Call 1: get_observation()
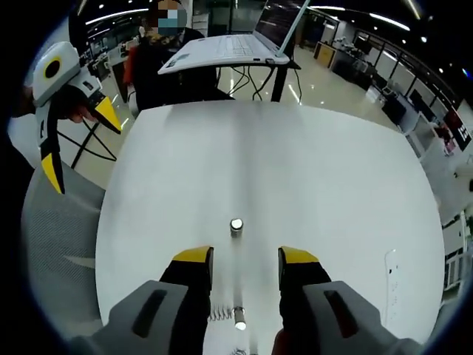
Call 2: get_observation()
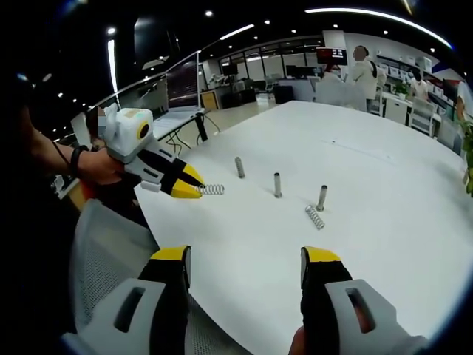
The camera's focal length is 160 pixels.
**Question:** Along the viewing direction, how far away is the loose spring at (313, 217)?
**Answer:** 26.7cm

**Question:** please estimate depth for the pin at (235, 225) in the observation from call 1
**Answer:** 16.8cm

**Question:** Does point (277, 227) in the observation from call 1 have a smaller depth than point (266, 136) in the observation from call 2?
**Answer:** yes

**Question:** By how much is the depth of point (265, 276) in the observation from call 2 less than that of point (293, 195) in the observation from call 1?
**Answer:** 5.2cm

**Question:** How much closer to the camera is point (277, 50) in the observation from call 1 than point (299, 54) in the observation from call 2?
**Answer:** 365.4cm

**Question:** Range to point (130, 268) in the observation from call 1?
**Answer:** 16.8cm

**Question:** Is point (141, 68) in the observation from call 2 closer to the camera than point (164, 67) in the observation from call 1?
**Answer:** no

